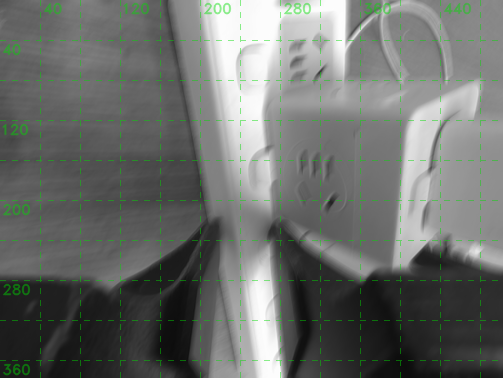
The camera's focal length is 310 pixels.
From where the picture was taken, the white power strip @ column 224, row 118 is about 120 mm away.
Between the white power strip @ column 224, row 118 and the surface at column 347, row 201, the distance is 56 mm.
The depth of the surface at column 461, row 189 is 100 mm.
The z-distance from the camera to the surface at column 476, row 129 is 92 mm.
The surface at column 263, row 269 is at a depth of 158 mm.
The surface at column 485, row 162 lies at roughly 92 mm from the camera.
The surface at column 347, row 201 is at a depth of 112 mm.
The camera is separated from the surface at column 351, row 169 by 105 mm.
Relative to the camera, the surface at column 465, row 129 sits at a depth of 94 mm.
